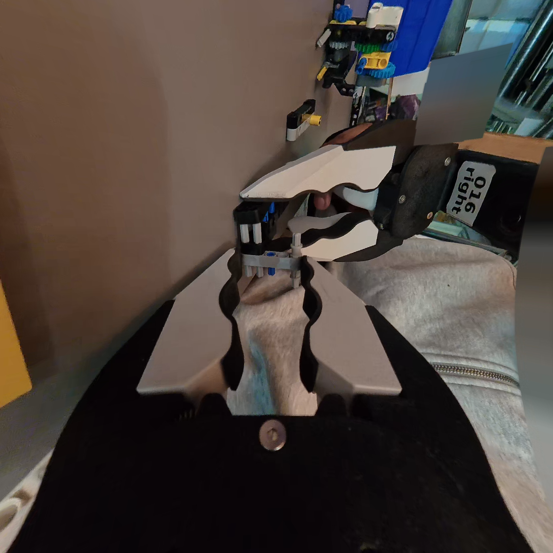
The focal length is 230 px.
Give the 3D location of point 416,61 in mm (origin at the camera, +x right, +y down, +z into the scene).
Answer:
(203, -311, 335)

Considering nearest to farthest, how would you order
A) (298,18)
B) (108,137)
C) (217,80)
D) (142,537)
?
(142,537), (108,137), (217,80), (298,18)

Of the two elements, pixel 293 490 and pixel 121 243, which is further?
pixel 121 243

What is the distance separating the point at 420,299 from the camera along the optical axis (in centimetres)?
24.9

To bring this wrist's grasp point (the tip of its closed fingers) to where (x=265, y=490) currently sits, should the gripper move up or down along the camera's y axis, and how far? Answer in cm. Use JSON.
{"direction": "down", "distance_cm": 5.4}

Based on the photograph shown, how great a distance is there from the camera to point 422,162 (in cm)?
15.8

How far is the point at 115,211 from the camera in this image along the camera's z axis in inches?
2.71

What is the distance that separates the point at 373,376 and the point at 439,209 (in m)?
0.19

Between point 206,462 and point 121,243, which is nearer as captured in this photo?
point 206,462

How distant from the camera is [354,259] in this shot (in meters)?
0.19

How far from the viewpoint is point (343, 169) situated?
0.461 feet

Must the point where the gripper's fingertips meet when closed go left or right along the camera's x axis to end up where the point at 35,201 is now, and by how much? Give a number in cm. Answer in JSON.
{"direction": "left", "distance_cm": 5.3}

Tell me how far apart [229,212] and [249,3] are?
0.09 meters

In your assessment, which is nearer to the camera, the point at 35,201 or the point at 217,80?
the point at 35,201

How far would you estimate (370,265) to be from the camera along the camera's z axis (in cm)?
29.7

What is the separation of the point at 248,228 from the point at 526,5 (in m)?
6.84

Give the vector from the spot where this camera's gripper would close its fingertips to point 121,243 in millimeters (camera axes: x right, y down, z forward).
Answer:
(-49, 4, -79)

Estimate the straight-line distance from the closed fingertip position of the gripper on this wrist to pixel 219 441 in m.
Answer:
0.12

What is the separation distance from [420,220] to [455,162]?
0.04 metres

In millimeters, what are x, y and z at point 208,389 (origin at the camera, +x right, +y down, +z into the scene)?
(-19, 32, 66)

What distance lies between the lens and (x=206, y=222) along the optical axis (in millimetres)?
113

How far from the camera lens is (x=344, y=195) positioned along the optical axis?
0.628 ft

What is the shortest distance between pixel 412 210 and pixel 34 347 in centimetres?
21.8

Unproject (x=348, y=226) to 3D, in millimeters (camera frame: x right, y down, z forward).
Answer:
(53, -36, 169)

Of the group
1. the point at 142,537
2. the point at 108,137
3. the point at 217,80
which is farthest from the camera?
the point at 217,80

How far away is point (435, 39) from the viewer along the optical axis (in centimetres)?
31.4

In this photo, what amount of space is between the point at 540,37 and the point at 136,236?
6451mm
